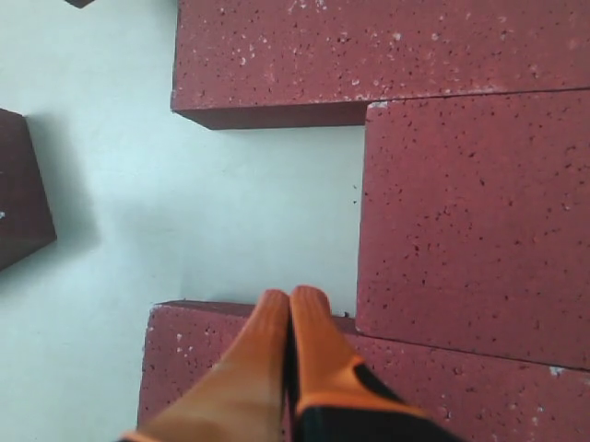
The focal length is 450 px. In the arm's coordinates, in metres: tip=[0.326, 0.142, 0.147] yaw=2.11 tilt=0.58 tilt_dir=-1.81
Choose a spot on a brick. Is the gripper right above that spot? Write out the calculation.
Brick: at (486, 398)
Going straight down, the gripper lands at: (383, 277)
Error right in the picture ≈ 0.045 m
Error up in the picture ≈ -0.049 m
Picture right, in the arm's axes = (cos(yaw), sin(yaw)) = (cos(2.11), sin(2.11)) = (-0.513, 0.858)
Picture up, in the arm's axes = (-sin(yaw), cos(yaw)) = (-0.858, -0.513)
Move = error right × picture right + error up × picture up = 0.045 × (-0.513, 0.858) + (-0.049) × (-0.858, -0.513) = (0.019, 0.064) m
New position = tip + move = (0.326, 0.142) + (0.019, 0.064) = (0.345, 0.206) m
Distance to move = √(0.019² + 0.064²) = 0.067 m
Lined up (within 0.02 m)? 0.067 ≥ 0.02, so no
